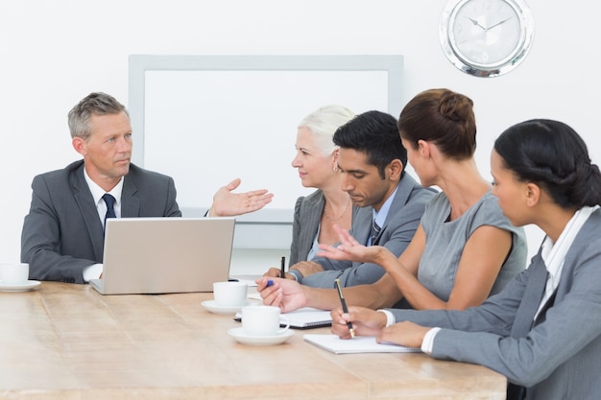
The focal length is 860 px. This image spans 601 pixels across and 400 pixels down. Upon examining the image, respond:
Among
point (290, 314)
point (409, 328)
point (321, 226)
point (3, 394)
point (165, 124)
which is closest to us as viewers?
point (3, 394)

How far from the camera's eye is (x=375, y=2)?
480cm

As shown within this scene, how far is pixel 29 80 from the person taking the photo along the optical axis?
186 inches

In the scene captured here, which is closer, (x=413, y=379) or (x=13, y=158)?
(x=413, y=379)

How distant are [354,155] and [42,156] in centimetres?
234

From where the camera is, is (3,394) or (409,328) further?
(409,328)

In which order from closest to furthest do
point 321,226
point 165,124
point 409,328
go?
1. point 409,328
2. point 321,226
3. point 165,124

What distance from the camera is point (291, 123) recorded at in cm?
472

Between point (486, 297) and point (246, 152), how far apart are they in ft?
8.43

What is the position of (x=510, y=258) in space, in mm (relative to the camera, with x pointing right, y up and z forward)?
(585, -163, 2402)

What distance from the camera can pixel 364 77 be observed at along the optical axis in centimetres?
470

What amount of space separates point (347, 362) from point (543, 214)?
22.7 inches

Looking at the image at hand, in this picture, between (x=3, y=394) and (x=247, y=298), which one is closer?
(x=3, y=394)

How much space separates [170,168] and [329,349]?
2937 millimetres

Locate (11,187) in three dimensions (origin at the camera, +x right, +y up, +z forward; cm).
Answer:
(-160, 7, 477)

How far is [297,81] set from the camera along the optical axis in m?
4.70

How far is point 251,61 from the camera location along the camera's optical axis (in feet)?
15.3

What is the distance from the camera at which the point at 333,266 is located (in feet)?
11.1

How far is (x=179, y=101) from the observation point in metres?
4.68

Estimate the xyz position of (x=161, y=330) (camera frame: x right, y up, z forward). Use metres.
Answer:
(-0.35, -0.33, 2.16)

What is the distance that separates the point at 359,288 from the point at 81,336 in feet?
3.10

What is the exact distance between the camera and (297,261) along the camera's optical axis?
375cm

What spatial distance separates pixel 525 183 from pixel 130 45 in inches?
127
